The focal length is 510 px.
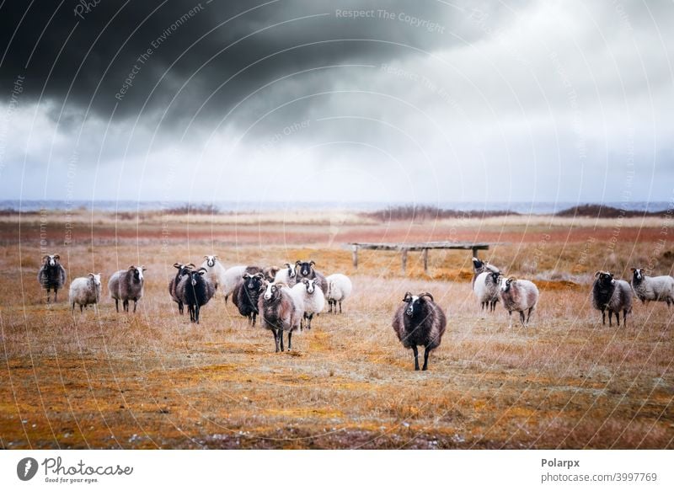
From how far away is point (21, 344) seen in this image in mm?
13836

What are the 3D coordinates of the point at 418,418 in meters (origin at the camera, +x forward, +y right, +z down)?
(9.46, 1.50, 3.18)

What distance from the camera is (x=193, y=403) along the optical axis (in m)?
10.0

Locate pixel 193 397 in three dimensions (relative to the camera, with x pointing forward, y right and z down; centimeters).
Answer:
(1035, -290, 307)

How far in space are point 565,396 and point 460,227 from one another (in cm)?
3833

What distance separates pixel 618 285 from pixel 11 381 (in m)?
17.0

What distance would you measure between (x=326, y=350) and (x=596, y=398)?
6519mm

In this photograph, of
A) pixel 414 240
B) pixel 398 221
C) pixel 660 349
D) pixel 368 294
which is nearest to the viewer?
pixel 660 349

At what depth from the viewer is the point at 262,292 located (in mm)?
14492

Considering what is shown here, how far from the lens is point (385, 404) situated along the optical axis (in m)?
9.88

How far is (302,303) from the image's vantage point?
15.1 m

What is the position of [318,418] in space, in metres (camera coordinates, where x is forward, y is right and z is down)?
(9.41, -0.35, 3.18)

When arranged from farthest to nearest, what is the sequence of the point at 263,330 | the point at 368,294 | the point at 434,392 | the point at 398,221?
the point at 398,221
the point at 368,294
the point at 263,330
the point at 434,392

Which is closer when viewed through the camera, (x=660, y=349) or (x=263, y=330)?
(x=660, y=349)

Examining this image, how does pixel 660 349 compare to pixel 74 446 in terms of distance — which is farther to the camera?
pixel 660 349

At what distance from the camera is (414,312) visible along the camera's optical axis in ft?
39.8

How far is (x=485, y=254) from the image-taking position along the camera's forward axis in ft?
115

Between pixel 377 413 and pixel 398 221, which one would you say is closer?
pixel 377 413

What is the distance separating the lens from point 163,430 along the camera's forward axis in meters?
9.05

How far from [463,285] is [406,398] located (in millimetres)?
16298

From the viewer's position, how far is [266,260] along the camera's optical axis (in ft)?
110

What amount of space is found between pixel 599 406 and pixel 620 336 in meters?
5.59

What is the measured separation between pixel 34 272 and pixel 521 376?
2462cm
